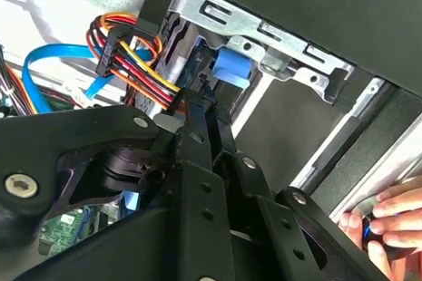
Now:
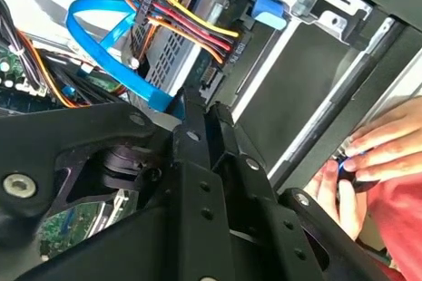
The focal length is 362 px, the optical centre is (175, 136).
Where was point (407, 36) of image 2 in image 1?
[399, 100]
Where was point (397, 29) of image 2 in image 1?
[387, 91]
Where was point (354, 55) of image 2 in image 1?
[337, 118]
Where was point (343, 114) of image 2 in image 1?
[328, 182]
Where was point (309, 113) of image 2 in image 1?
[292, 178]
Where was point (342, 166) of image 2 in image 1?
[369, 227]
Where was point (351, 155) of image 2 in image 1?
[379, 216]
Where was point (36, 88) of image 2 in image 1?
hidden
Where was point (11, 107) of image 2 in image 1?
hidden
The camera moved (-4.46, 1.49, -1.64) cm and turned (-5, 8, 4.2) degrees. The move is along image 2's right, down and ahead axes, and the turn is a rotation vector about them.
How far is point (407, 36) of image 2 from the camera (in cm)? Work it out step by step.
In image 1: (399, 100)
Lens distortion: small
With the camera's turn undone = (399, 100) rotated by (5, -8, -4.2) degrees = (333, 58)
Shift in x = 333 - 407 = -74 px
Pixels from centre = 333 - 175 = 158 px
Depth = (focal length · move right - pixels from centre · move ahead) / shift = (362 · (-4.46) - 158 · (-1.64)) / (-74) = (-1614.52 - (-259.12)) / (-74) = -1355.4 / (-74) = 18.3 cm
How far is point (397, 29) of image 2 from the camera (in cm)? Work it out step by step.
In image 1: (387, 91)
Lens distortion: small
With the camera's turn undone = (387, 91) rotated by (5, -8, -4.2) degrees = (322, 50)
Shift in x = 322 - 397 = -75 px
Pixels from centre = 322 - 175 = 147 px
Depth = (focal length · move right - pixels from centre · move ahead) / shift = (362 · (-4.46) - 147 · (-1.64)) / (-75) = (-1614.52 - (-241.08)) / (-75) = -1373.44 / (-75) = 18.3 cm
